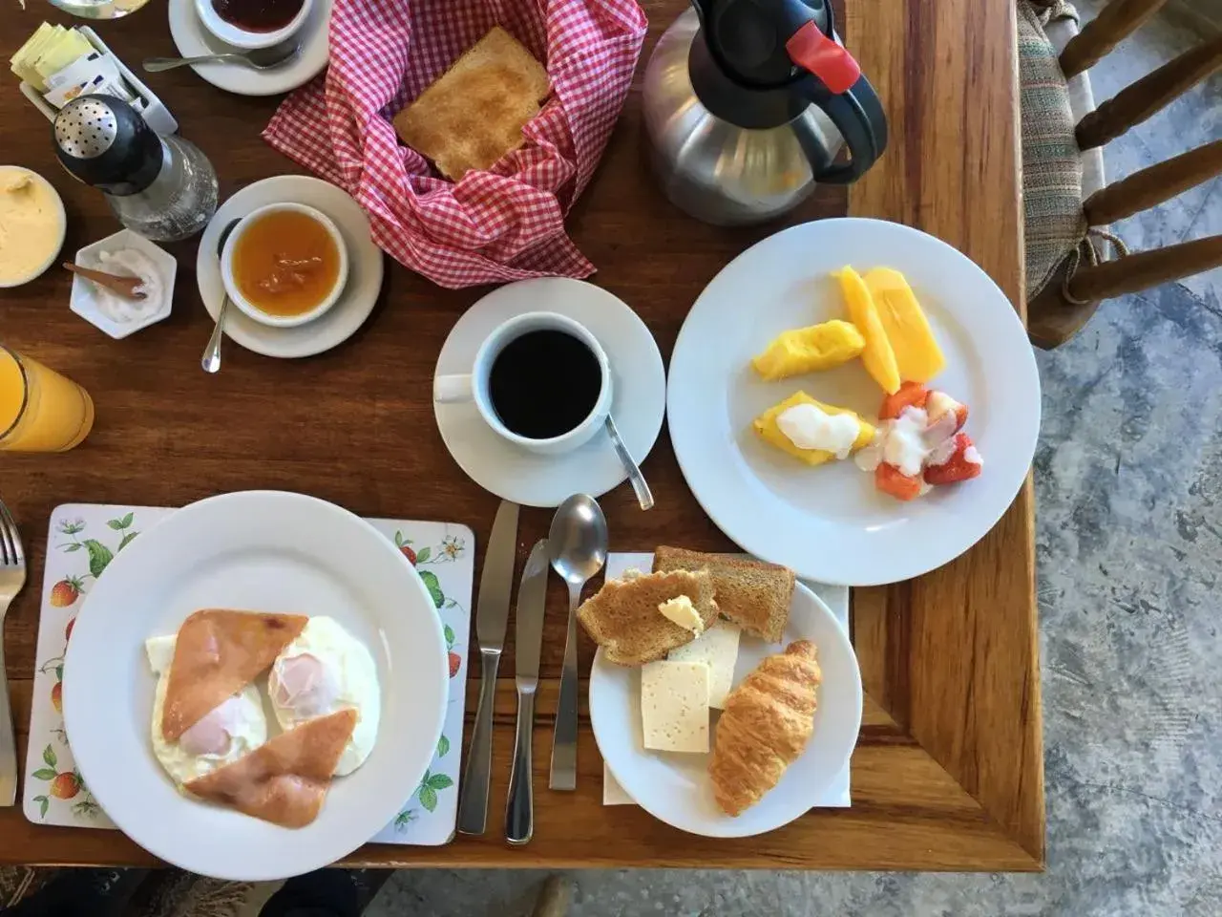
What distance is the placemat with strawberry print from the camera at?
=> Approximately 34.2 inches
distance camera the butter knife located at (488, 662)
=> Approximately 33.9 inches
the depth at the white plate with bread located at (720, 693)?
=> Approximately 33.4 inches
How far apart are the spot at pixel (164, 665) and the metal spoon located at (575, 570) in real space, point to point?
=> Approximately 11.0 inches
what's the real distance the white dinner plate with eggs located at (254, 580) to the white plate with bread located at (720, 693)
=> Approximately 12.8 inches
How far from the camera would you say the white plate with fruit located at (876, 395) is?
=> Approximately 34.8 inches
What's the 3D distance the white plate with fruit located at (876, 395) to the butter knife located at (488, 662)?
=> Approximately 12.8 inches
